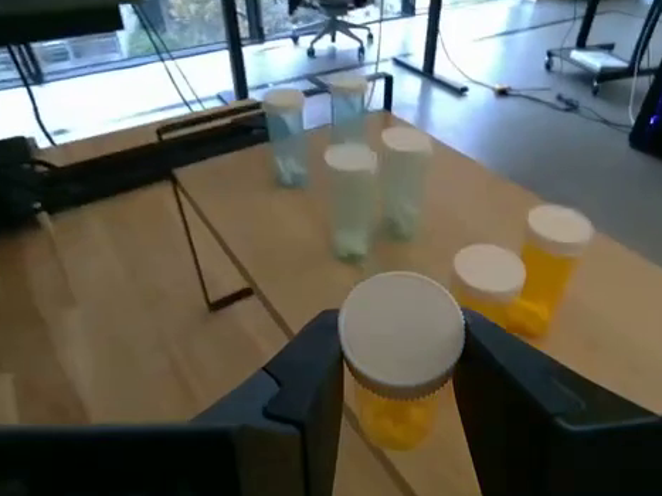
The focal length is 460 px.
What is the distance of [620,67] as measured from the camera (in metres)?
2.933

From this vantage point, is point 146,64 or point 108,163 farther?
point 146,64

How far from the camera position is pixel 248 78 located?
3202mm

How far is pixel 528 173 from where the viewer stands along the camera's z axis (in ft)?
7.273

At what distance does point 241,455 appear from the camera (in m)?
0.038

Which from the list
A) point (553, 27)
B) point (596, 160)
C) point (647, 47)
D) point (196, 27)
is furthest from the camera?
point (553, 27)

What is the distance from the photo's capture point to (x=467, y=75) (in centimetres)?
320.4

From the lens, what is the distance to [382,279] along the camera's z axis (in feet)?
0.331

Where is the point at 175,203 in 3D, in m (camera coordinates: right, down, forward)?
(-0.189, -0.054, 0.570)

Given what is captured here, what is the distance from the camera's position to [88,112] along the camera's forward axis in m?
2.741

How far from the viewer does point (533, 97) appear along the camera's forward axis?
2.911 meters

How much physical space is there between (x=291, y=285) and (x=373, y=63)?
11.338ft

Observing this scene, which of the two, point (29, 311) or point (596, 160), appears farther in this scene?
point (596, 160)

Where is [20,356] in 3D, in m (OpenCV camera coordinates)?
(-0.260, 0.091, 0.397)

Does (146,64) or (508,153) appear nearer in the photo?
(508,153)

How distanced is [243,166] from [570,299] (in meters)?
0.237

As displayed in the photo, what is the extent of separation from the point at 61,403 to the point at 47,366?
0.143ft

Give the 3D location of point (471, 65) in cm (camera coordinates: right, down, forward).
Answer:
(104.1, -134.8, 333.7)

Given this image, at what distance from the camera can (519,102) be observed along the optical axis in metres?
2.867

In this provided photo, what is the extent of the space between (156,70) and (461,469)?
3.619 m

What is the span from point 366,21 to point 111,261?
12.224 ft

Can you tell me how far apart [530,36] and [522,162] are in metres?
2.247

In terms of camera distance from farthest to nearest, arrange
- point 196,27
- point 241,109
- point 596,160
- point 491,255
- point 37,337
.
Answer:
point 196,27, point 596,160, point 241,109, point 37,337, point 491,255
